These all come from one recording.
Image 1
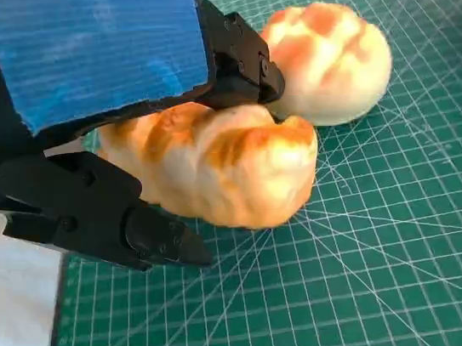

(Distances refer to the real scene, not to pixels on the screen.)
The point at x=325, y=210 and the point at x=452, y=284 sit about 6.1 centimetres from each other.
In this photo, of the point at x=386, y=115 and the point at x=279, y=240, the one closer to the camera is the point at x=279, y=240.
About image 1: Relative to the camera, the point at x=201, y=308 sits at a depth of 15.6 centimetres.
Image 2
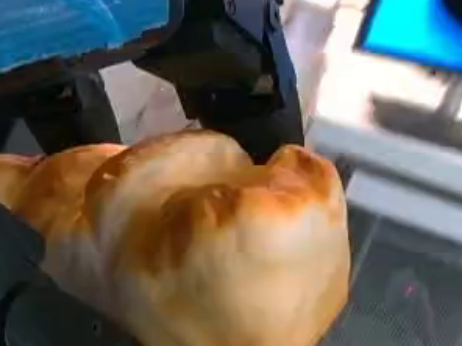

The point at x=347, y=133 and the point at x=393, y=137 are 7.3 centimetres apart.
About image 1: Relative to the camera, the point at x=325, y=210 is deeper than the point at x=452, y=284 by 2.8 centimetres.
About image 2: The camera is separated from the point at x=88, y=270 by 10.8 centimetres.
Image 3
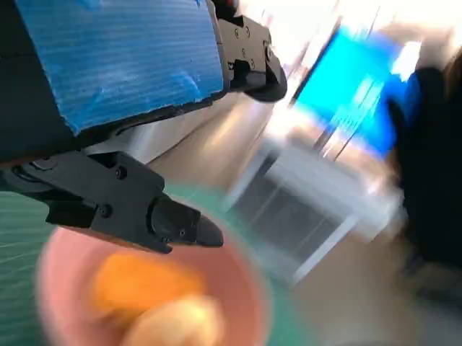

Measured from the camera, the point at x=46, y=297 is 16.4 centimetres away.
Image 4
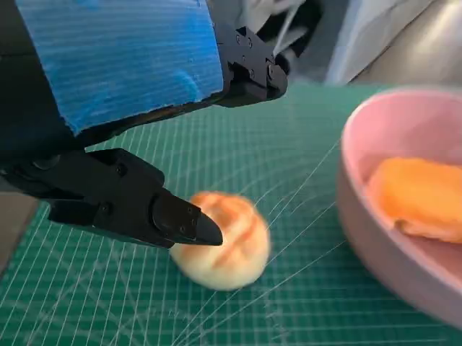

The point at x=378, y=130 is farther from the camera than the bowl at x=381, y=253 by 8.7 centimetres.
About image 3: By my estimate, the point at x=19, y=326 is 23.5 centimetres from the camera.
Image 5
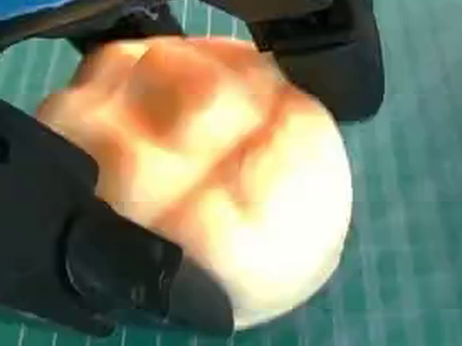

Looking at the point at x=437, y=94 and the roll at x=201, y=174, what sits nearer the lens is the roll at x=201, y=174.
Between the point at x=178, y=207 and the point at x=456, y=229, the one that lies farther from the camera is the point at x=456, y=229.
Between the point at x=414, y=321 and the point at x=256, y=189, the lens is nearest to the point at x=256, y=189.
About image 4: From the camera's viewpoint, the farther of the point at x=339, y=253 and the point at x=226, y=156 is the point at x=226, y=156.
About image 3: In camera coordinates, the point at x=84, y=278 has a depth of 22.4 centimetres.
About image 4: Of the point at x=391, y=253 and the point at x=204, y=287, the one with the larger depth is the point at x=204, y=287.
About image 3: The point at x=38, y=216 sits 33.0 centimetres from the camera.
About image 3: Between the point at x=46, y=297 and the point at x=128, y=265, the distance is 9.5 centimetres.
